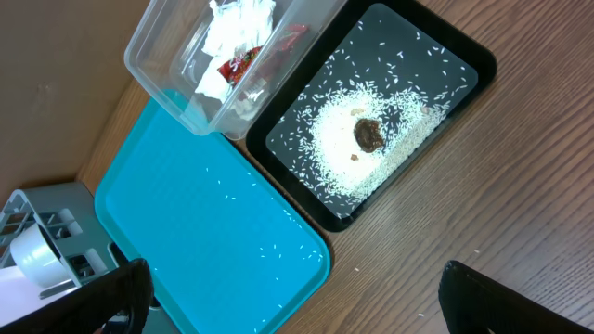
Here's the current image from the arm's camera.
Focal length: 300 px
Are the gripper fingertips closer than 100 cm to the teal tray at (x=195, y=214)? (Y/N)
Y.
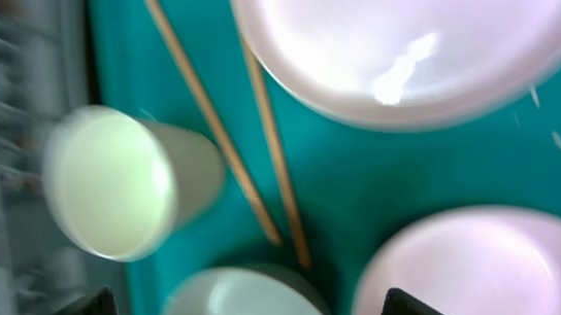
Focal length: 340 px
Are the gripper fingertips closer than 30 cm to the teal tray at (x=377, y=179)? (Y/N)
Y.
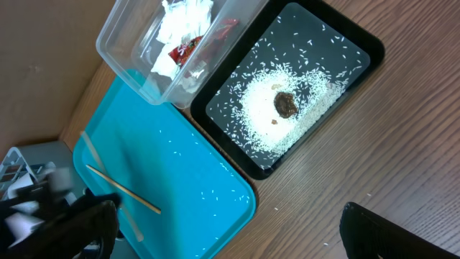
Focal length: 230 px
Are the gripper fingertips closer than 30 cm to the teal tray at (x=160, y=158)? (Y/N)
N.
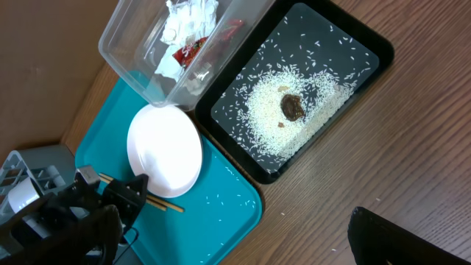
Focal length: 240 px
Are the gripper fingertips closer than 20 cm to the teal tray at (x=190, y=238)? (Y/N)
N.
